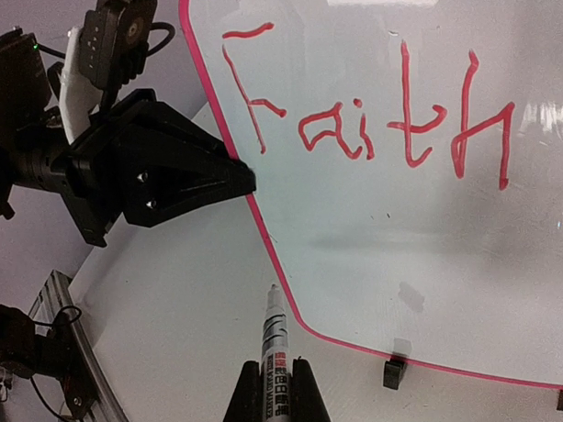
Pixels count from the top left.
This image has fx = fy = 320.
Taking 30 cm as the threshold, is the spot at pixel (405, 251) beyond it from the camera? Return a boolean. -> False
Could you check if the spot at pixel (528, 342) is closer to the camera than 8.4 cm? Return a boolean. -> False
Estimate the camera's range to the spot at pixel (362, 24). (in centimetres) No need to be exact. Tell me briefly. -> The depth of the spot at pixel (362, 24) is 10 cm.
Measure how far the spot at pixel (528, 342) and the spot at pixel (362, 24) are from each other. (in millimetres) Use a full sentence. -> The actual distance between the spot at pixel (528, 342) and the spot at pixel (362, 24) is close to 199 mm.
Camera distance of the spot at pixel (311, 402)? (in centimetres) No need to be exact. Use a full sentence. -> The spot at pixel (311, 402) has a depth from the camera of 7 cm.
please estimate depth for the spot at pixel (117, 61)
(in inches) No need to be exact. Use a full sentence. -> The spot at pixel (117, 61) appears at a camera distance of 5 in.
